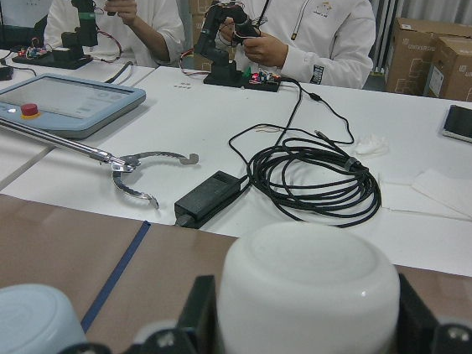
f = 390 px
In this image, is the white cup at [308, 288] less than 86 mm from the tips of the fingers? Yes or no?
Yes
